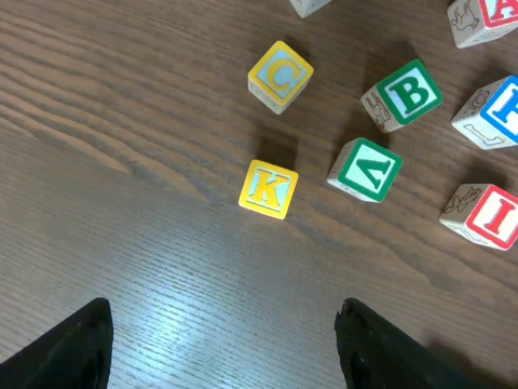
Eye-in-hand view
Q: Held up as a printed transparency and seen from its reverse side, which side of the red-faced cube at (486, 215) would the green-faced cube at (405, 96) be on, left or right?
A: right
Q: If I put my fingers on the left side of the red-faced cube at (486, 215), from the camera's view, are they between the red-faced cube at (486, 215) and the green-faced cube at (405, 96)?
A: yes
